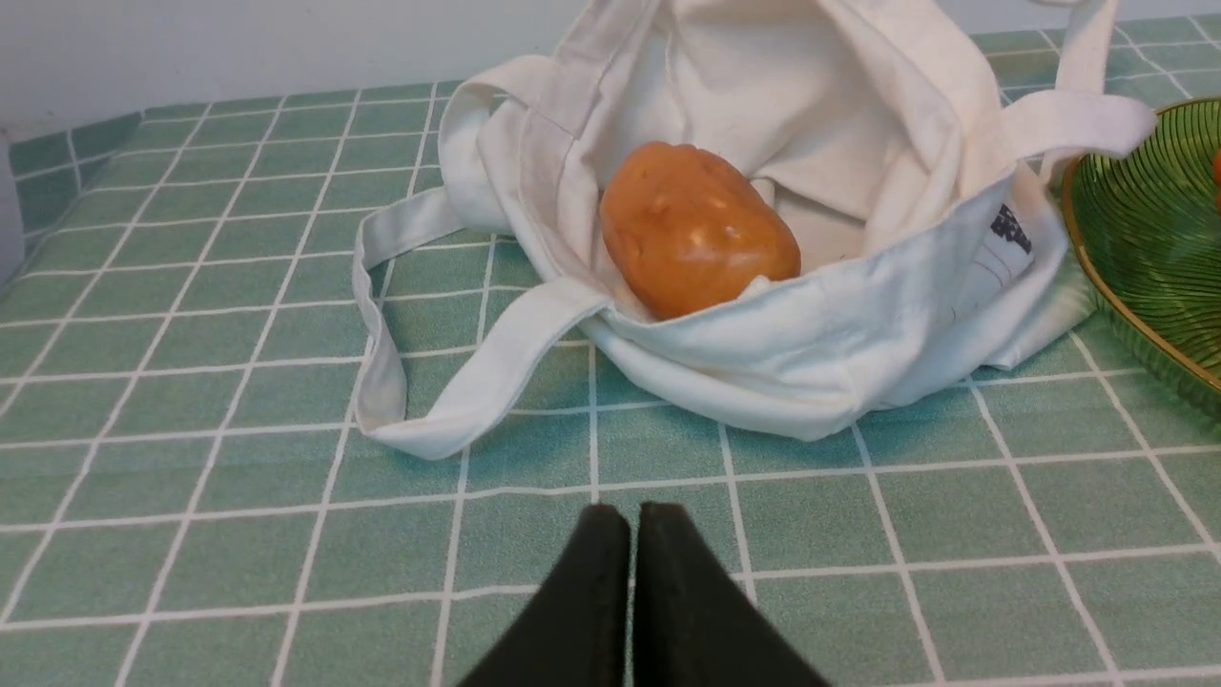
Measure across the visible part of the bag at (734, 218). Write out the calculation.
Physical span ≈ 29.0 cm
Opposite edges: (361, 237), (1051, 202)
Span in the image = √((1051 - 361)² + (237 - 202)²) = 691 px
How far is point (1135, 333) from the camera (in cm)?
28.7
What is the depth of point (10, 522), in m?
0.298
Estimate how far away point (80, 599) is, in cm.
27.4
